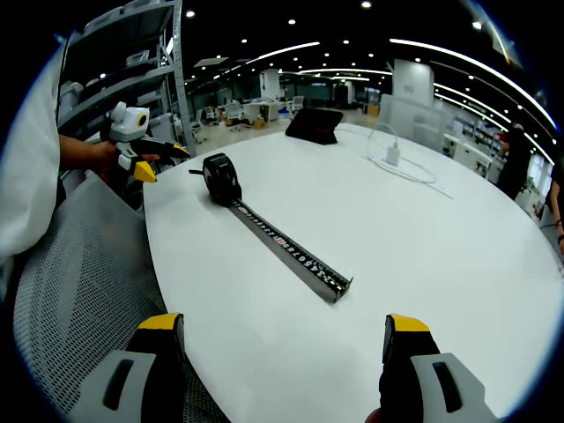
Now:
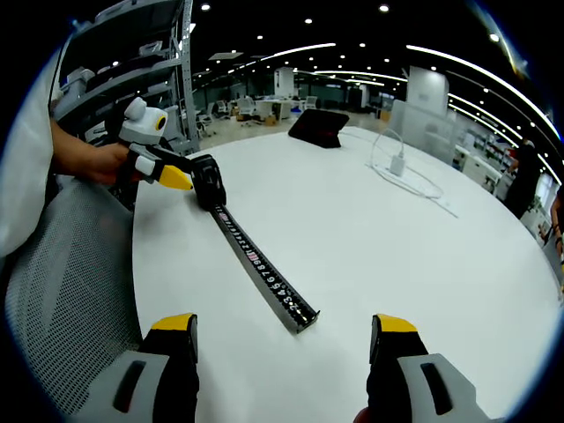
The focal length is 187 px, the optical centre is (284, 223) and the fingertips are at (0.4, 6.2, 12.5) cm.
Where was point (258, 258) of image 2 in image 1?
[286, 242]
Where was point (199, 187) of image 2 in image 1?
[215, 184]
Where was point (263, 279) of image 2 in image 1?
[294, 259]
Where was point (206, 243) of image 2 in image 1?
[230, 235]
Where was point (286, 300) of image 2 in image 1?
[320, 275]
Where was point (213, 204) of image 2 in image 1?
[230, 199]
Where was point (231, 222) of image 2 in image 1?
[251, 214]
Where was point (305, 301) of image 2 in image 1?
[337, 273]
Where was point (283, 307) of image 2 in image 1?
[317, 280]
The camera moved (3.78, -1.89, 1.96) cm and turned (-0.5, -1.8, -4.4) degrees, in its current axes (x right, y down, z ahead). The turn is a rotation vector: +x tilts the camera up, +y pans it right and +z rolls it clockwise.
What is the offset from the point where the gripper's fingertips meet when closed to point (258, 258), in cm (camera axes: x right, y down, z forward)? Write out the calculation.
Same point in image 1: (286, 242)
Lens distortion: small
With the camera's turn undone = (286, 242) rotated by (0.5, 1.8, 4.4) degrees = (290, 241)
Disparity in x = 290 - 258 = 32 px
Pixels from centre = 290 - 284 = 6 px
Depth = (focal length × move right - pixels from centre × move ahead) / disparity = (187 × 3.78 - 6 × 1.96) / 32 = (706.86 - 11.76) / 32 = 695.1 / 32 = 21.7 cm
Right of the camera ≈ -3.1 cm
Down from the camera ≈ 4.2 cm
From the fingertips = (right, down, depth) - fingertips = (-3.1, 4.2, 21.7) - (0.4, 6.2, 12.5) = (-3.5, -2.0, 9.2) cm
Between the fingers? no
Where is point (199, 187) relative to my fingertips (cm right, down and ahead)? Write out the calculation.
Same point in image 1: (215, 184)
Lens distortion: too large to triangulate
Depth by eye ≈ 29.1 cm
Right of the camera ≈ -14.5 cm
Down from the camera ≈ -6.2 cm
From the fingertips = (right, down, depth) - fingertips = (-14.5, -6.2, 29.1) - (0.4, 6.2, 12.5) = (-14.9, -12.4, 16.6) cm
Between the fingers? no
